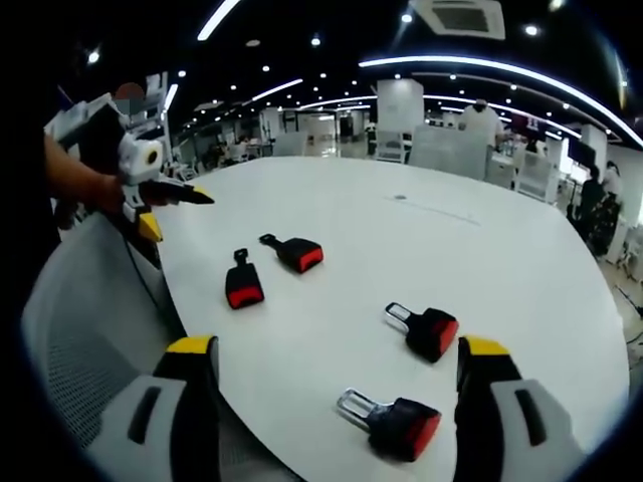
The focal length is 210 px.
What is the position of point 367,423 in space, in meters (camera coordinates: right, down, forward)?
(0.032, 0.145, 0.125)

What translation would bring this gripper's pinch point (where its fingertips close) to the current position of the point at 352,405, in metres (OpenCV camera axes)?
(0.017, 0.081, 0.024)

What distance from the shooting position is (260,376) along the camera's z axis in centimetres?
17.7

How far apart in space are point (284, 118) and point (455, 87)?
4.974 metres

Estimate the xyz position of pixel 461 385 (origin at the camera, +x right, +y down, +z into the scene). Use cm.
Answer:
(6.3, 6.6, 6.9)

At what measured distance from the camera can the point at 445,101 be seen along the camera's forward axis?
4244 millimetres

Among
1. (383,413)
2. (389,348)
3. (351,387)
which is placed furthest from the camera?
(389,348)

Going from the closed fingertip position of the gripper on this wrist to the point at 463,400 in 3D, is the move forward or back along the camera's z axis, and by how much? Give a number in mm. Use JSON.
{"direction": "back", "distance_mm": 67}

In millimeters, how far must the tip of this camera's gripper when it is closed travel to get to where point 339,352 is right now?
91

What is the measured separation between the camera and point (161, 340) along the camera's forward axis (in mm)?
194

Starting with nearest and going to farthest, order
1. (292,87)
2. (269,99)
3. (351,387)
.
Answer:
(351,387), (292,87), (269,99)

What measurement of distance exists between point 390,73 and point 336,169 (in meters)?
4.817

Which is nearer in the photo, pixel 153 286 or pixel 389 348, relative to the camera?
pixel 389 348

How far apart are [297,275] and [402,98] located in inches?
203.78

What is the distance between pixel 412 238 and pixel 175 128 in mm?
6846

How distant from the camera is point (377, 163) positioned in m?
1.149

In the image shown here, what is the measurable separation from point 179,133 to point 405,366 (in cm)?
691.7

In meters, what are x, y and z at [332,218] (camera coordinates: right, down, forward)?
(0.009, -0.064, 0.490)

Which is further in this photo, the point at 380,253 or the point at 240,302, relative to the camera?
the point at 380,253

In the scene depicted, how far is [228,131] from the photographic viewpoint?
5127 mm

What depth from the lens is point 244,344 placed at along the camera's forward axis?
0.211m

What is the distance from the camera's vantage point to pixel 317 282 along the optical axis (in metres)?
0.301

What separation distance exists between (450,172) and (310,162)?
833mm

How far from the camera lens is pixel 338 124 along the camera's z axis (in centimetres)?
549.6

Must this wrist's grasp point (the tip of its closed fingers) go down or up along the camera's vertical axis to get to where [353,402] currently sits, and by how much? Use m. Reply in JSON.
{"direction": "down", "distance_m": 0.079}

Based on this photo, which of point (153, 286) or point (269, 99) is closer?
point (153, 286)

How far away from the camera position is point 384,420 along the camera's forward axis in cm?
11.9
